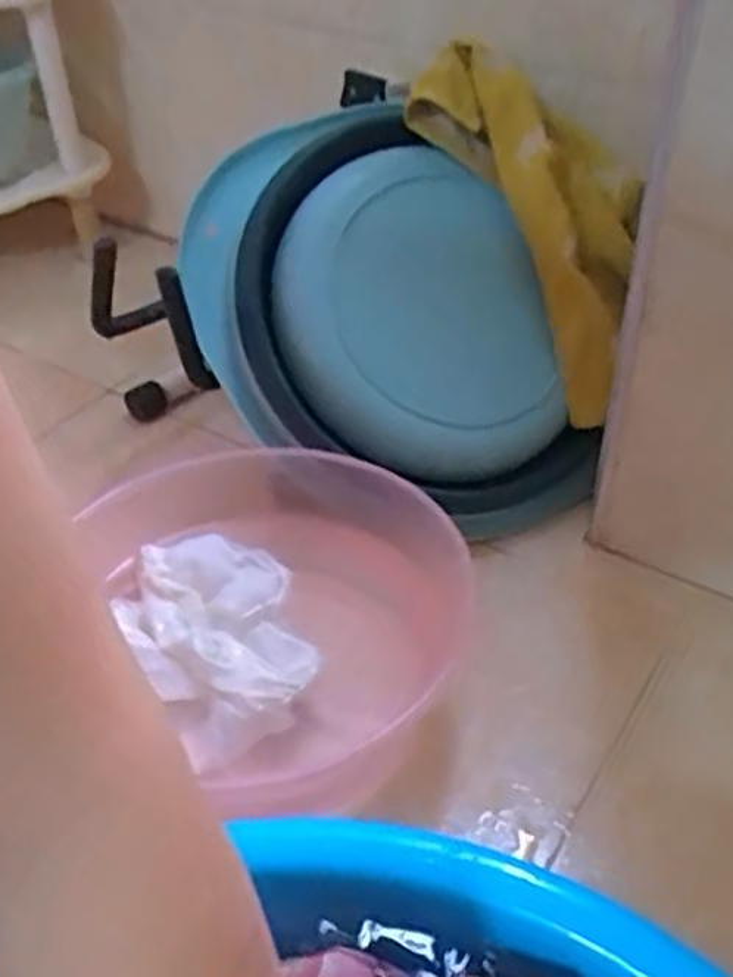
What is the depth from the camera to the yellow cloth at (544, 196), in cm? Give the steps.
Edge pixels: (416, 77), (605, 421)
True size parallel to the image plane ≈ 32.2 cm
Size in the image = √((605 - 416)² + (421 - 77)²) = 393 px
Focal length ≈ 950 px
Distance from the camera = focal length × true size / size in the image = 950 × 32.2 / 393 = 77.8 cm
